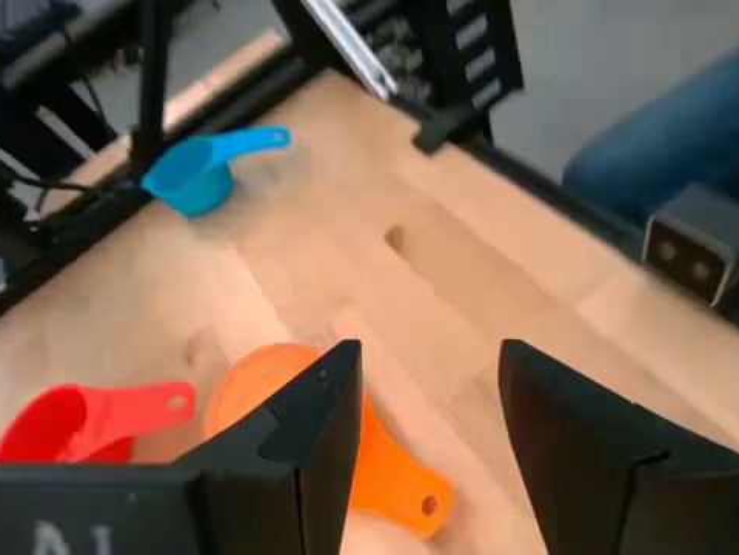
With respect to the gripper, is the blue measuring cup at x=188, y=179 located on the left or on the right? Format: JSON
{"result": "left"}
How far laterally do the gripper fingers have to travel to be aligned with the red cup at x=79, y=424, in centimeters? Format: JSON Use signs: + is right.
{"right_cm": -21.8}
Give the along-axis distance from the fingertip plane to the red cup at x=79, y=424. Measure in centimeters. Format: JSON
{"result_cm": 18.1}
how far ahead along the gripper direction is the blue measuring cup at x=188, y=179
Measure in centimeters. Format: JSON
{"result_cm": 36.3}
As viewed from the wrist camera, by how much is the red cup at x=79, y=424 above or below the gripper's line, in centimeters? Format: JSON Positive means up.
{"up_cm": -14.7}
